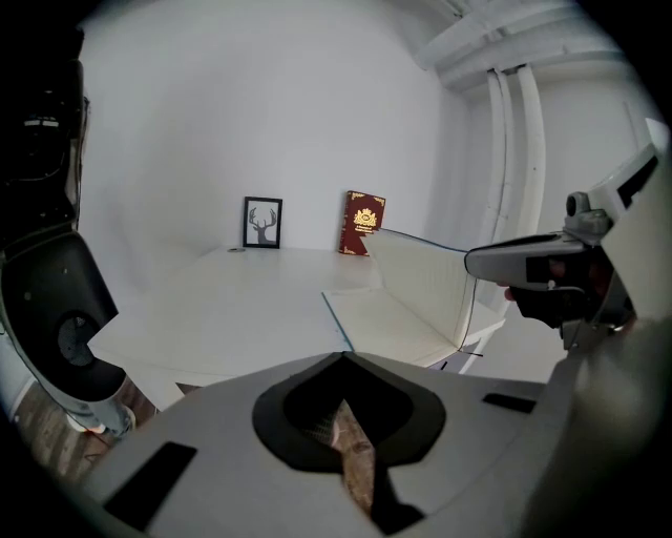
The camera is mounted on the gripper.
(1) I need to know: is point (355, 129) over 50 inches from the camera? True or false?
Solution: false
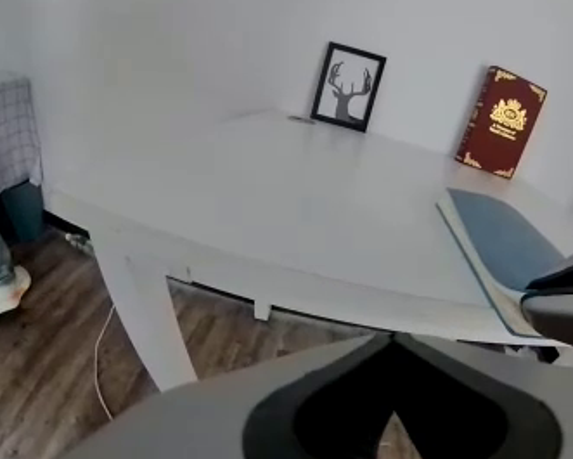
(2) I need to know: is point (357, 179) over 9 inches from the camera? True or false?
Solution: true
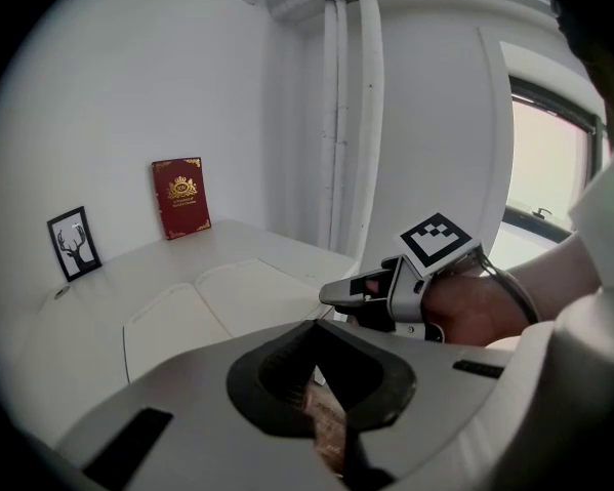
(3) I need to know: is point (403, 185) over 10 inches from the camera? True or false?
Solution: true
